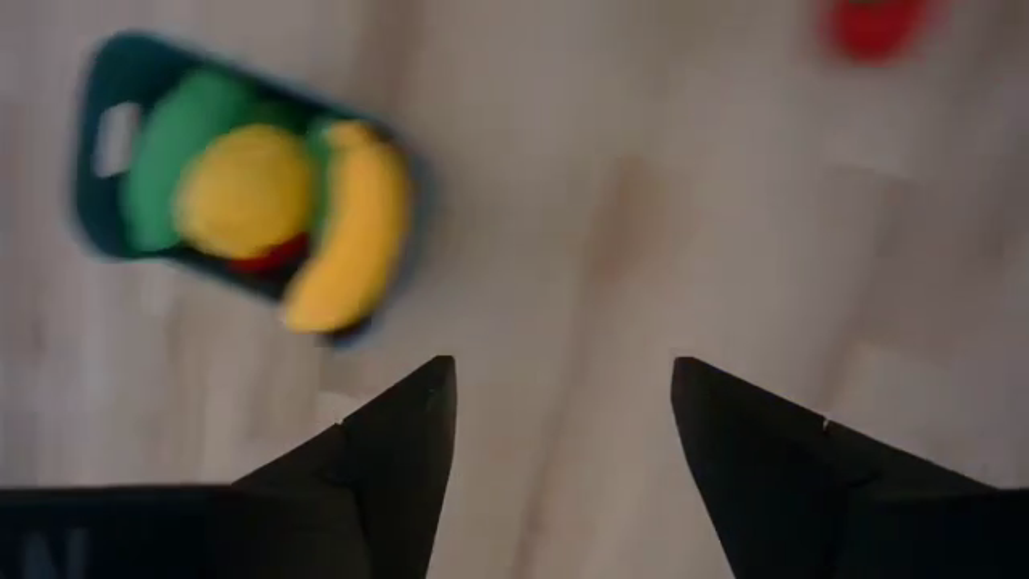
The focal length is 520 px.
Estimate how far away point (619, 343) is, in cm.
27.4
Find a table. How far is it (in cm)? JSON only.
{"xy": [561, 420], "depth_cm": 28.8}
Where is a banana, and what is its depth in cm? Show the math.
Pixel: (349, 225)
Edge pixels: (332, 333), (377, 132)
Size in pixels = sqrt((377 - 332)**2 + (333 - 132)**2) = 206 px
True size ~ 8.8 cm
Distance from the camera = focal length * true size / size in pixels = 520 * 8.8 / 206 = 22.2 cm
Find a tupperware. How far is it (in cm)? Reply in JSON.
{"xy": [106, 193], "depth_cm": 24.3}
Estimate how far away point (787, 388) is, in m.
0.269
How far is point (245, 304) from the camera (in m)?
0.295
